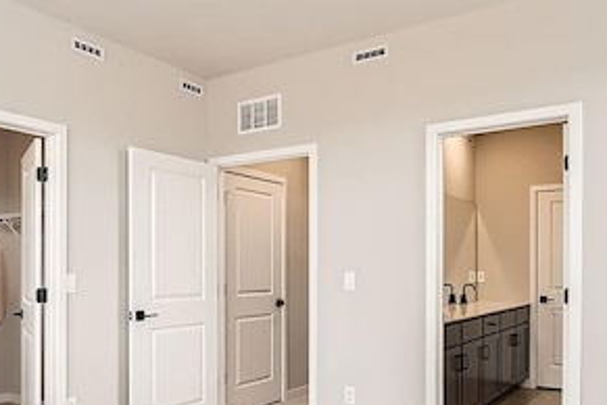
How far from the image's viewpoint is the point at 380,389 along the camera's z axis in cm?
379

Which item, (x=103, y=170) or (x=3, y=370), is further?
(x=3, y=370)

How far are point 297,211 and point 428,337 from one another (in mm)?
2467

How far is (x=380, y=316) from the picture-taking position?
3.84 metres

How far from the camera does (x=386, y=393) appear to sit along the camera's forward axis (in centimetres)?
376

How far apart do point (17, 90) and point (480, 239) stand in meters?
4.82

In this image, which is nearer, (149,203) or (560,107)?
(560,107)

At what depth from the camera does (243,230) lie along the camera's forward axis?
5.07 m

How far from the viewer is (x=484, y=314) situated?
478 cm

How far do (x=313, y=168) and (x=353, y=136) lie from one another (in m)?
0.35

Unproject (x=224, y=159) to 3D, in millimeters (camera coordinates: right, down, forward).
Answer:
(-614, -312, 4662)

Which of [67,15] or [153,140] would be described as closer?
[67,15]

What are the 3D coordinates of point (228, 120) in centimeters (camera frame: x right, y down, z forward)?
(-58, -61, 469)

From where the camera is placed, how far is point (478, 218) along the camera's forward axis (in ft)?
21.6

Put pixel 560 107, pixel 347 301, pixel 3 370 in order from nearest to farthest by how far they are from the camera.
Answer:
pixel 560 107 < pixel 347 301 < pixel 3 370

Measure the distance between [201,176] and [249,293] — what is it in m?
1.15

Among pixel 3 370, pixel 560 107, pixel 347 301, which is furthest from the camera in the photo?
pixel 3 370

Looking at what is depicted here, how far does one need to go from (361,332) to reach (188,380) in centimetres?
131

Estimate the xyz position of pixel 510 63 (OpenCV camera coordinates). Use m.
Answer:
(1.15, -0.76, 3.57)

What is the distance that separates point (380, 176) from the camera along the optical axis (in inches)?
155

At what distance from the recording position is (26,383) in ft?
12.0

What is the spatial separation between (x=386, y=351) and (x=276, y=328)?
1783mm

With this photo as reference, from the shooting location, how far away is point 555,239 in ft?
20.2
